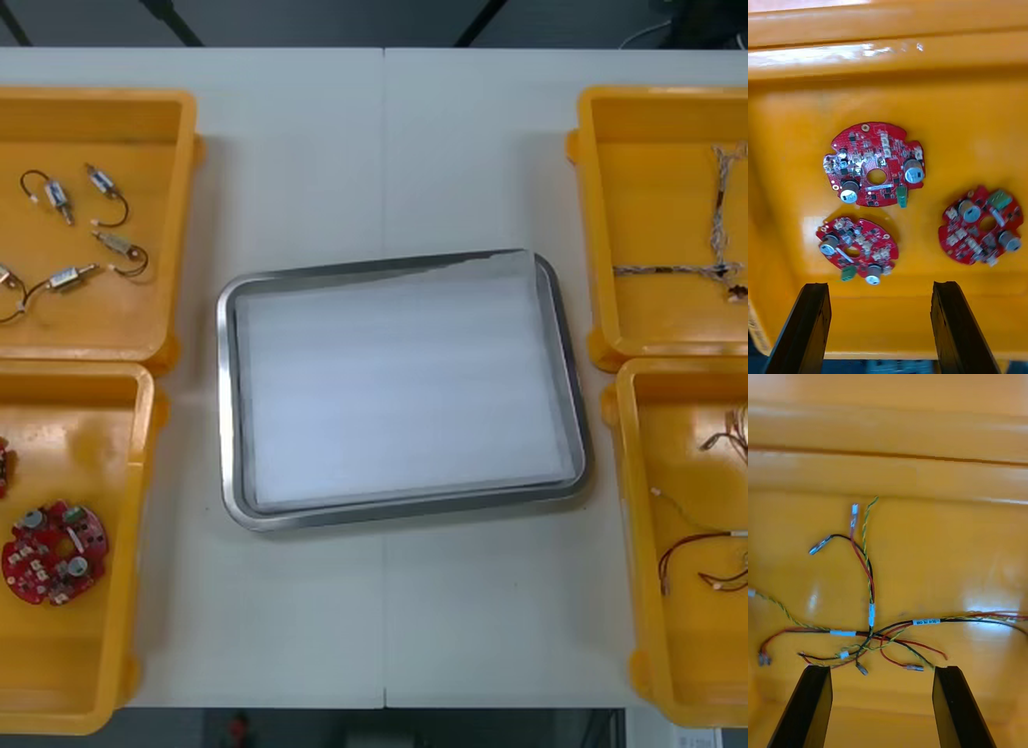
[request] Tell me the distance from the camera to the yellow bin at (888, 88). (Unit: m)
[reply] 0.189m or so.
[request] Pixel (761, 184) — depth? (Unit: m)
[reply] Somewhere near 0.234m.
[request] Which one is less deep in the scene, pixel (857, 31) or pixel (977, 223)?
[reply] Closer: pixel (857, 31)
[request] Distance from camera to pixel (793, 277): does it exceed 0.7m?
[reply] no
[request] Quick one: depth of pixel (773, 244)? (Unit: m)
[reply] About 0.254m from the camera.
